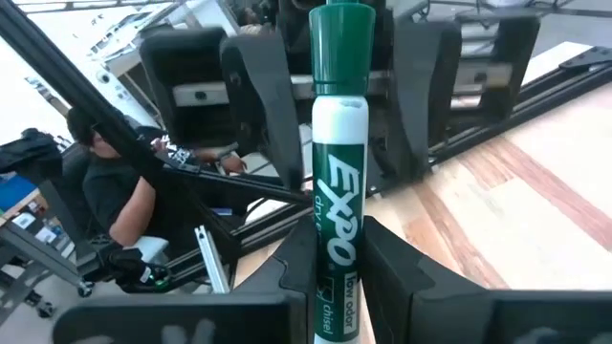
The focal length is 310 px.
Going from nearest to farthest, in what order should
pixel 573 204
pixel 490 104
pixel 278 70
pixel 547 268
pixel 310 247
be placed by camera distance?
1. pixel 310 247
2. pixel 278 70
3. pixel 490 104
4. pixel 547 268
5. pixel 573 204

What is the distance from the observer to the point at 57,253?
2.842 meters

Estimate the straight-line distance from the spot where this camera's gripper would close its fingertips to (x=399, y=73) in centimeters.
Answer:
7.2

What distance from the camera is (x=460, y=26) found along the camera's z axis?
0.140 meters

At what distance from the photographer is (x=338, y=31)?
79mm

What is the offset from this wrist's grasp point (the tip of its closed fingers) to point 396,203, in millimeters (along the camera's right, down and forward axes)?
(138, 30, 407)

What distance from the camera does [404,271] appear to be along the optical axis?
0.067 meters

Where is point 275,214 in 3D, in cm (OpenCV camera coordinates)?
(-6.4, 8.4, 64.4)

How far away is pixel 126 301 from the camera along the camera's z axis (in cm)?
3.6

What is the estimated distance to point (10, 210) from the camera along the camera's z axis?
8.632ft

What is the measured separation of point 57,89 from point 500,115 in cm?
53.6

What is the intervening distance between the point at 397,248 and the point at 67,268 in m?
3.636

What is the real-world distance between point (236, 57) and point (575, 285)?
372mm

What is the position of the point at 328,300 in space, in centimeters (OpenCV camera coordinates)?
(0.7, 3.8, 9.4)

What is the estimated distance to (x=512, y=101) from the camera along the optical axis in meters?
0.155

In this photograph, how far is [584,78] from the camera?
19.17 inches

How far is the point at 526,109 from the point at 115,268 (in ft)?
2.711

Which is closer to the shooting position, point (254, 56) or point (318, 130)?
point (318, 130)

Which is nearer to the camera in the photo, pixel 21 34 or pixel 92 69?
pixel 21 34

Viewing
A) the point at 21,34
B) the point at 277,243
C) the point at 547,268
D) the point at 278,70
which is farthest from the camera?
the point at 277,243

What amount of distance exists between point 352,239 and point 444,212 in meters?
0.407

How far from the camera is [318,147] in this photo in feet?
0.284

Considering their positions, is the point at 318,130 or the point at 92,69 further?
the point at 92,69

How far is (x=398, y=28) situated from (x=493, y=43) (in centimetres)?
4.8

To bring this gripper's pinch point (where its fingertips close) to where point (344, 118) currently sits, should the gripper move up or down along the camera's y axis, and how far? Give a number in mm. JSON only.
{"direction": "up", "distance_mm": 33}

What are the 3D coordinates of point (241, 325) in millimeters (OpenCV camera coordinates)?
(-8, 18, 36)

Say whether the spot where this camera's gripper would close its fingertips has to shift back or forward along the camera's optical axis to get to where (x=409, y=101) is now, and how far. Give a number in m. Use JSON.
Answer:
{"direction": "forward", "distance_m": 0.023}
